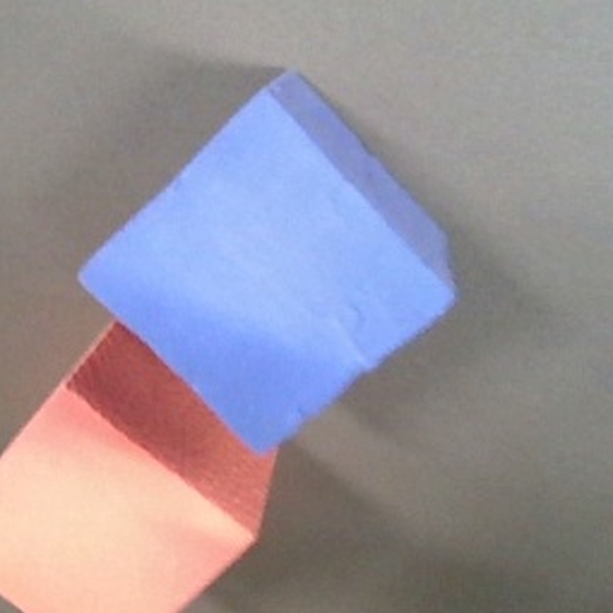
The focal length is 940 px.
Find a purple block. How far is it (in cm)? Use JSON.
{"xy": [287, 265], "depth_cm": 19.8}
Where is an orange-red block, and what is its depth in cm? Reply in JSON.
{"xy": [126, 498], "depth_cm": 22.5}
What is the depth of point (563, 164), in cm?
23.4
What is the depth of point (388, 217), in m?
0.194
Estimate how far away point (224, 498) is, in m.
0.226
